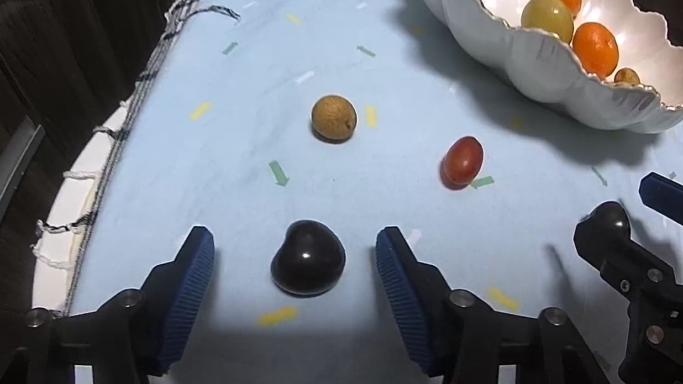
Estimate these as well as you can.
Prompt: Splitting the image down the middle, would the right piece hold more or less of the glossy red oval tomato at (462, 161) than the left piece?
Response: more

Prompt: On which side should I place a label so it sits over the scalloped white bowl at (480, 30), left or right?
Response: right

